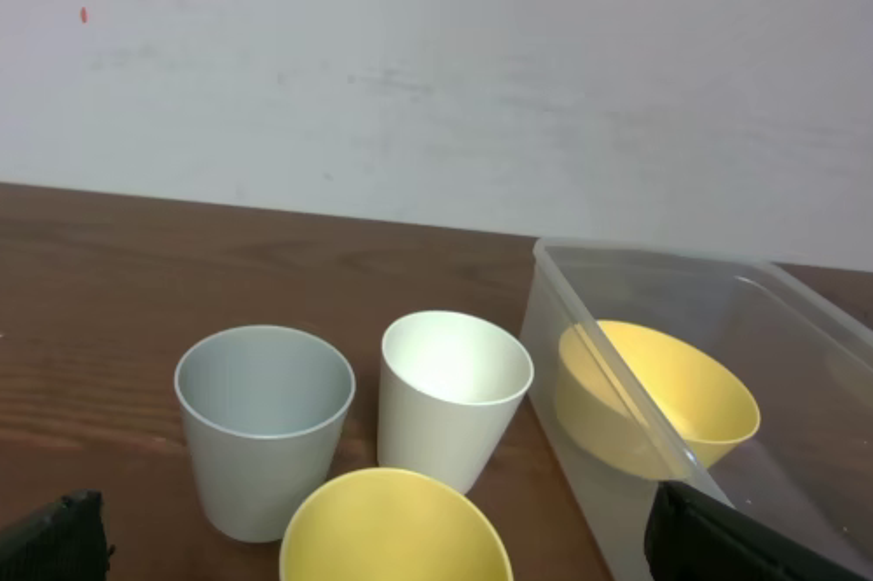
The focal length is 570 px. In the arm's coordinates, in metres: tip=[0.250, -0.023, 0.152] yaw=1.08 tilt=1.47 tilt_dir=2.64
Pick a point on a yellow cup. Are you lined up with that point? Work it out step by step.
Yellow cup: pixel (393, 559)
Where the gripper would land, going straight down: below the picture
Gap right in the picture ≈ 0.031 m
Gap up in the picture ≈ 0.078 m
Picture right, in the arm's axes = (cos(yaw), sin(yaw)) = (cos(1.08), sin(1.08)) = (0.471, 0.882)
Picture up, in the arm's axes = (-sin(yaw), cos(yaw)) = (-0.882, 0.471)
Move = gap right × picture right + gap up × picture up = 0.031 × (0.471, 0.882) + 0.078 × (-0.882, 0.471) = (-0.054, 0.064) m
New position = tip + move = (0.250, -0.023) + (-0.054, 0.064) = (0.196, 0.041) m
Length of the move = √((-0.054)² + 0.064²) = 0.084 m
Lined up (within 0.02 m)? 0.084 ≥ 0.02, so no
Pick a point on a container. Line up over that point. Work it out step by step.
Container: pixel (821, 477)
Where the gripper would land, going straight down: below the picture
Gap right in the picture ≈ 0.305 m
Gap up in the picture ≈ 0.179 m
Picture right, in the arm's axes = (cos(yaw), sin(yaw)) = (cos(1.08), sin(1.08)) = (0.471, 0.882)
Picture up, in the arm's axes = (-sin(yaw), cos(yaw)) = (-0.882, 0.471)
Move = gap right × picture right + gap up × picture up = 0.305 × (0.471, 0.882) + 0.179 × (-0.882, 0.471) = (-0.014, 0.353) m
New position = tip + move = (0.250, -0.023) + (-0.014, 0.353) = (0.236, 0.330) m
Length of the move = √((-0.014)² + 0.353²) = 0.353 m
Lined up before the move (within 0.02 m)? 0.353 ≥ 0.02, so no
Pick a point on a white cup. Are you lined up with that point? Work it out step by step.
White cup: pixel (456, 369)
Where the gripper would land, going straight down: below the picture
Gap right in the picture ≈ 0.069 m
Gap up in the picture ≈ 0.194 m
Picture right, in the arm's axes = (cos(yaw), sin(yaw)) = (cos(1.08), sin(1.08)) = (0.471, 0.882)
Picture up, in the arm's axes = (-sin(yaw), cos(yaw)) = (-0.882, 0.471)
Move = gap right × picture right + gap up × picture up = 0.069 × (0.471, 0.882) + 0.194 × (-0.882, 0.471) = (-0.139, 0.152) m
New position = tip + move = (0.250, -0.023) + (-0.139, 0.152) = (0.111, 0.129) m
Length of the move = √((-0.139)² + 0.152²) = 0.206 m
Lined up (within 0.02 m)? 0.206 ≥ 0.02, so no
